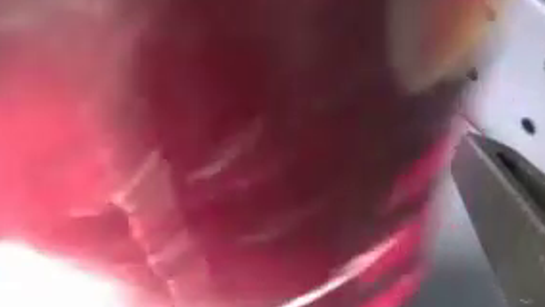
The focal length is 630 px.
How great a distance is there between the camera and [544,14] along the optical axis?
7.29 inches

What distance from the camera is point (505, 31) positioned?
7.84 inches

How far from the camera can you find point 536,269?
10.1 cm

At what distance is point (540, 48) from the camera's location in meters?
0.192

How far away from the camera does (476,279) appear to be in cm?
20.6

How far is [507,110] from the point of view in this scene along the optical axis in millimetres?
214
